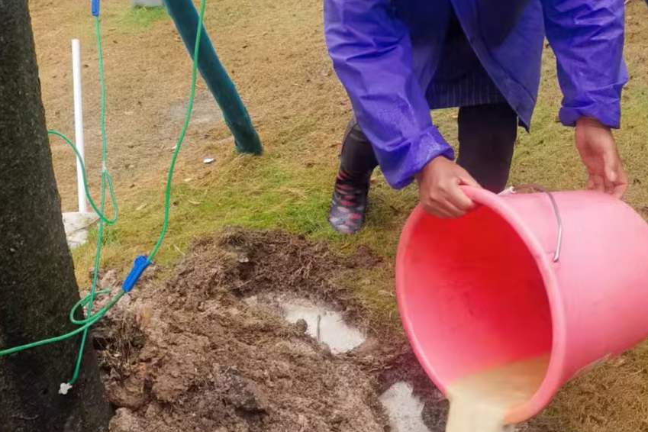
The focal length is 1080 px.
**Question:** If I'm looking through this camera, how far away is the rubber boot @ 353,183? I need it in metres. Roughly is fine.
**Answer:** 2.1 meters

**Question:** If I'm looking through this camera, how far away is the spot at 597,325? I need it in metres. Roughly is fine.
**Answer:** 1.3 meters

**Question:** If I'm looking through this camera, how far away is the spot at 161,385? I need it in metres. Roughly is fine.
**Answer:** 1.5 meters

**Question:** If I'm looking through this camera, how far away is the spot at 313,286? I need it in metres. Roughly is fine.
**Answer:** 1.9 meters

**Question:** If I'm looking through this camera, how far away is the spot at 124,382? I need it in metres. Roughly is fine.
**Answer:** 1.5 meters

